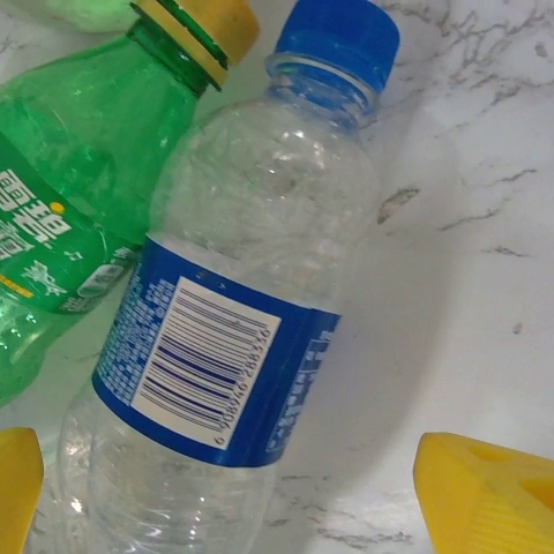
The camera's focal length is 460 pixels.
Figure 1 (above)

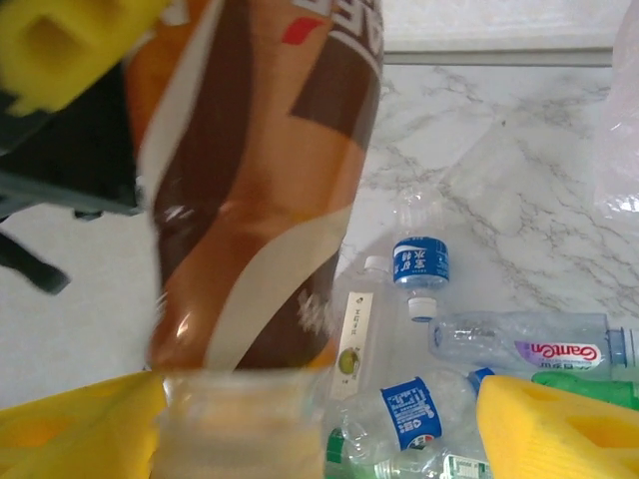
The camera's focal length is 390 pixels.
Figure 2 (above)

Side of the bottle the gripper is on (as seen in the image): left
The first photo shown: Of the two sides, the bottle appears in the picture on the left.
